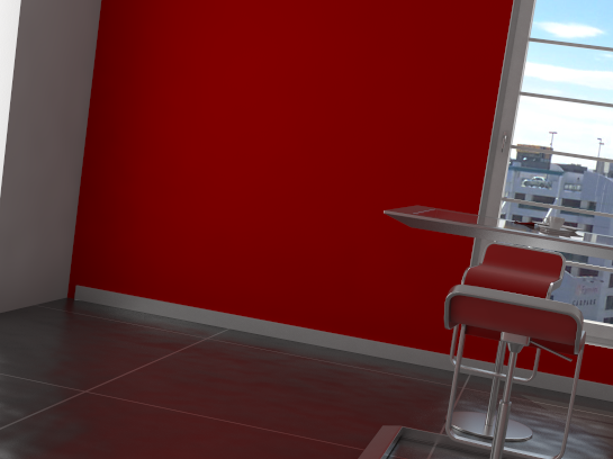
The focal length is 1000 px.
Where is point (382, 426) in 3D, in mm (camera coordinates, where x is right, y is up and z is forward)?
(338, -872, 4362)

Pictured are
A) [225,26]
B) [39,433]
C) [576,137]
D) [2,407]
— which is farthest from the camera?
[225,26]

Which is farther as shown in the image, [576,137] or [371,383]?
[576,137]

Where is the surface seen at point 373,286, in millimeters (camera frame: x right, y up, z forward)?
(403, -339, 5926)

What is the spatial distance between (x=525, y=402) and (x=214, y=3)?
2.98 m

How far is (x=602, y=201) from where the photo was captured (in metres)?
5.69

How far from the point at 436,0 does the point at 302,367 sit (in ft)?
7.32

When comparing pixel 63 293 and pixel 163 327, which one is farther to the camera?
pixel 63 293

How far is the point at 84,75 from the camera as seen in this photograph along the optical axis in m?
6.22

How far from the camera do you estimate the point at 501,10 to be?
5668mm

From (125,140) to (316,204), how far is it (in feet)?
4.21

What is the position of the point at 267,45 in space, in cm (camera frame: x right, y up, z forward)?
(-23, 110, 603)

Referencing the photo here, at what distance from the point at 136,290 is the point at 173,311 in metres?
0.28

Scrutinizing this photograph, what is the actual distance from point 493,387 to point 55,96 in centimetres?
307

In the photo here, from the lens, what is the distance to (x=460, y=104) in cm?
575

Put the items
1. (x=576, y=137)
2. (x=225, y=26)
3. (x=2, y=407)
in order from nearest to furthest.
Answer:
(x=2, y=407) → (x=576, y=137) → (x=225, y=26)

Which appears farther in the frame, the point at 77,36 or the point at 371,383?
the point at 77,36

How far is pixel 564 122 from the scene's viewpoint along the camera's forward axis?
5.73m

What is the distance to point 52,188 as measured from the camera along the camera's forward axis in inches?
238

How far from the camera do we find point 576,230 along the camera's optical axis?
3926 millimetres

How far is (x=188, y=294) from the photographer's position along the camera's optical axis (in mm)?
6229

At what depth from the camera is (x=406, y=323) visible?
5.89m

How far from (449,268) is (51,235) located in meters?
2.41
